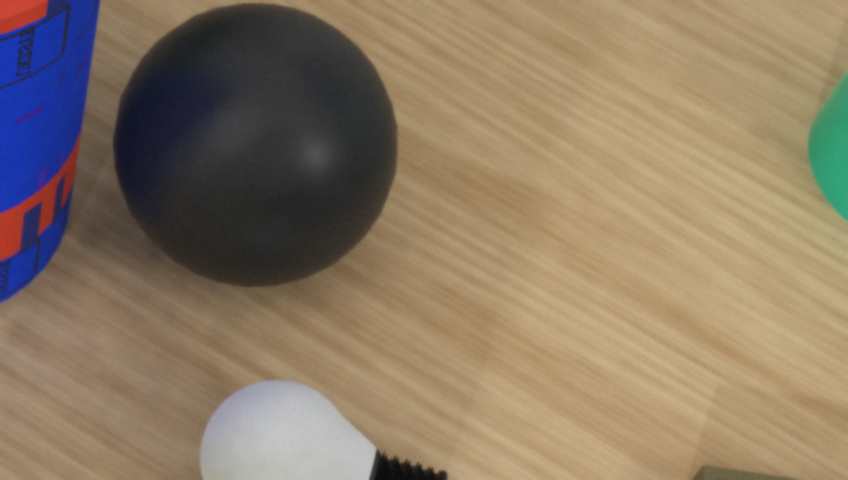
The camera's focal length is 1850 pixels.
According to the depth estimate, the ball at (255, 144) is 40.2 cm from the camera.
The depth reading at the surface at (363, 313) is 45.6 cm.
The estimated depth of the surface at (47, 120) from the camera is 38.0 cm.
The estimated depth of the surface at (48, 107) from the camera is 37.6 cm.
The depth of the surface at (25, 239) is 41.2 cm.
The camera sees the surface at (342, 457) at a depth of 39.9 cm.
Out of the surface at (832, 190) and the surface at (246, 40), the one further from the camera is the surface at (832, 190).
